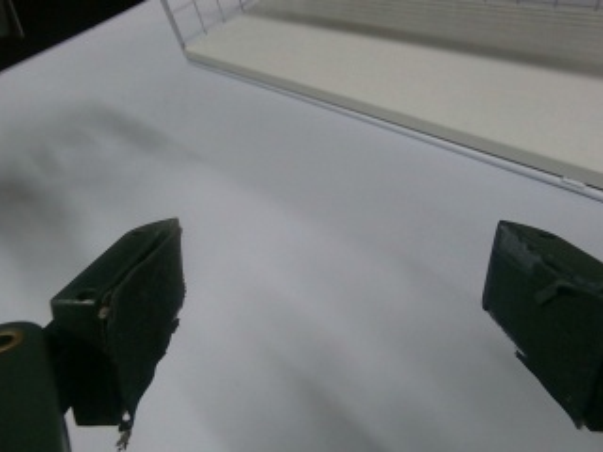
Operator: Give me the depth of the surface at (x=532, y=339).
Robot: 8 cm
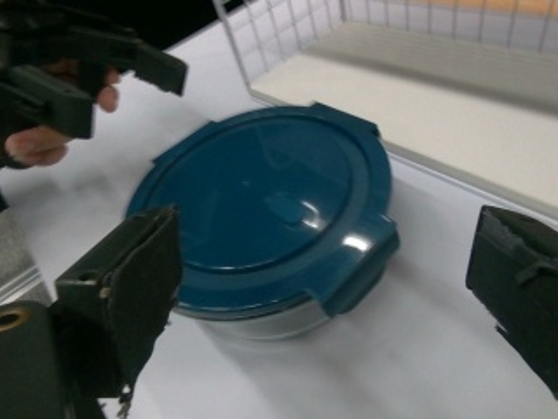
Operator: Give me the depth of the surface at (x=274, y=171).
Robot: 21 cm
